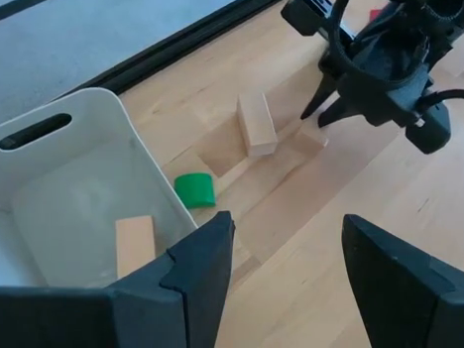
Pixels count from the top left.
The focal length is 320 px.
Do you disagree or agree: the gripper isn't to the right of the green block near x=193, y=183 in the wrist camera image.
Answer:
disagree
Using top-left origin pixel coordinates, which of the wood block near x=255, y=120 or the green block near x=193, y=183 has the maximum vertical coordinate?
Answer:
the green block
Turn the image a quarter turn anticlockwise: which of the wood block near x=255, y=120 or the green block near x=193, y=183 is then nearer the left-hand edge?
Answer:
the wood block
